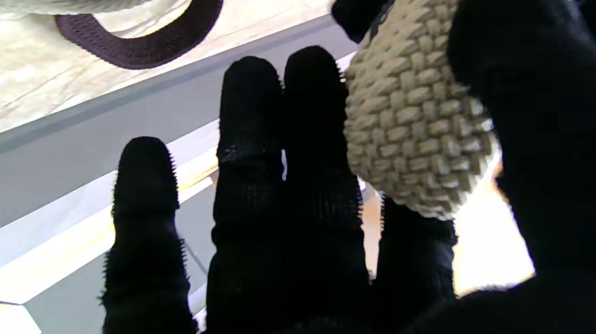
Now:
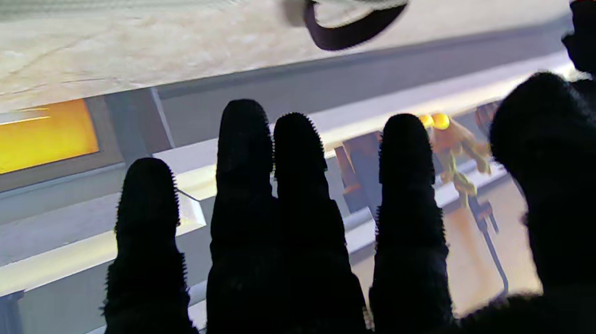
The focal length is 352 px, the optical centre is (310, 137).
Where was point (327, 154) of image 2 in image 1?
[202, 185]
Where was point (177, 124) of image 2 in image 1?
out of view
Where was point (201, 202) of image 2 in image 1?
[29, 303]
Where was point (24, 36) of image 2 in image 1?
out of view
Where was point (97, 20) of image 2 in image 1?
out of view
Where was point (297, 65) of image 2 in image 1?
[140, 86]
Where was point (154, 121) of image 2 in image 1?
out of view
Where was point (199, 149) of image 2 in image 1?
[11, 233]
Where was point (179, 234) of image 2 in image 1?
out of view
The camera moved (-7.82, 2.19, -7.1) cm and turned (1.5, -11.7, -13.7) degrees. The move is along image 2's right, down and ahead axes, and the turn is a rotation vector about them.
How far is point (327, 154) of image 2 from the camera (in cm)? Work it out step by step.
Same point in image 1: (202, 185)
Lens distortion: small
Corrected for the turn = (202, 185) rotated by (-1.5, 11.7, 13.7) degrees = (267, 175)
Disparity in x = 267 - 327 = -60 px
Pixels from centre = 267 - 310 = -43 px
Depth = (focal length * move right - pixels from centre * move ahead) / disparity = (352 * (-7.82) - (-43) * (-7.1)) / (-60) = (-2752.64 - 305.3) / (-60) = -3057.94 / (-60) = 51.0 cm
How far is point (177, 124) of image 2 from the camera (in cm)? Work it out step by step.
Same point in image 1: out of view, so can't triangulate
Estimated depth ~ 43.5 cm
